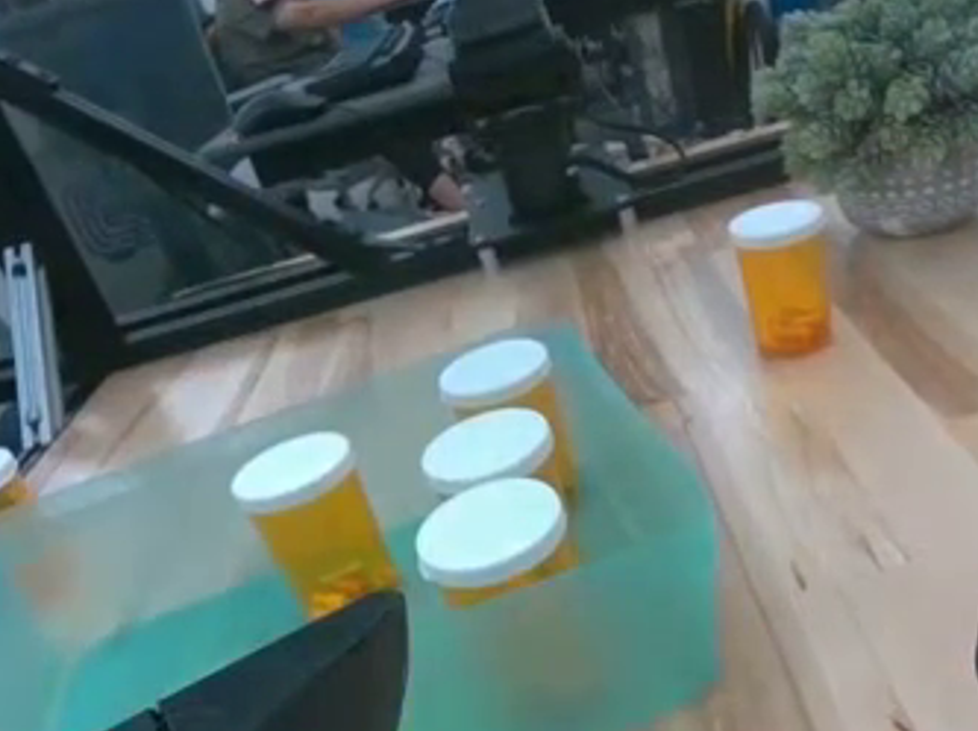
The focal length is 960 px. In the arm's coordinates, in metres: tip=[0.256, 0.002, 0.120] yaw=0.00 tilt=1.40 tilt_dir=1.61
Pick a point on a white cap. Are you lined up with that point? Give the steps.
White cap: pixel (494, 526)
Spot straight below the gripper: below the picture
Offset right in the picture ~ -0.060 m
Offset up in the picture ~ 0.140 m
Picture right, in the arm's axes = (cos(yaw), sin(yaw)) = (cos(0.00), sin(0.00)) = (1.000, 0.000)
Picture up, in the arm's axes = (-sin(yaw), cos(yaw)) = (0.000, 1.000)
Move = offset right * picture right + offset up * picture up = -0.060 * (1.000, 0.000) + 0.140 * (0.000, 1.000) = (-0.060, 0.140) m
Target = tip + move = (0.256, 0.002) + (-0.060, 0.140) = (0.196, 0.142) m
Distance to move = sqrt((-0.060)**2 + 0.140**2) = 0.152 m
Lined up (within 0.02 m)? 0.152 >= 0.02, so no
